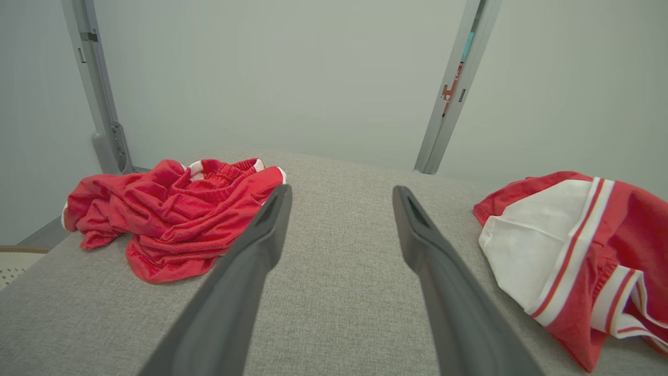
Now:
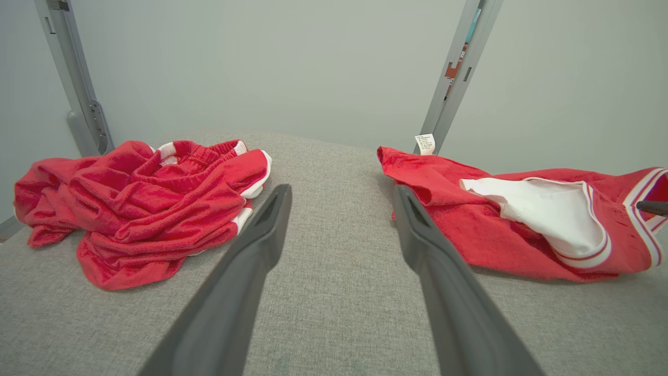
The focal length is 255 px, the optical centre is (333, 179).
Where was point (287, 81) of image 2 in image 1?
[295, 104]
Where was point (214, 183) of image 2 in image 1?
[241, 194]
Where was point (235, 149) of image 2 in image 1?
[254, 166]
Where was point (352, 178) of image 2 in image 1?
[356, 191]
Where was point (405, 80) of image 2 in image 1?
[404, 101]
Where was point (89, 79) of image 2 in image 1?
[112, 103]
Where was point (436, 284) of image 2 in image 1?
on the gripper
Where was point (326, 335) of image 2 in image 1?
[336, 320]
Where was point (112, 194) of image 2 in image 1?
[159, 203]
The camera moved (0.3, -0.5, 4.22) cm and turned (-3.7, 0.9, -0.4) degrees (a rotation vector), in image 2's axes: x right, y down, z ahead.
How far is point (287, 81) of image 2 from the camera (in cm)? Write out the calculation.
Match in image 1: (295, 104)
Lens distortion: small
Corrected for the turn = (295, 104) rotated by (3.7, -0.9, 0.4) degrees = (291, 85)
Parallax in x = 291 − 287 = 4 px, too small to triangulate
Depth ≈ 67.4 cm
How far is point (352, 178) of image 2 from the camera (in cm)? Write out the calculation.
Match in image 1: (356, 191)
Lens distortion: small
Corrected for the turn = (356, 191) rotated by (3.7, -0.9, 0.4) degrees = (352, 175)
Parallax in y = 175 − 178 = -3 px, too small to triangulate
Depth ≈ 33.7 cm
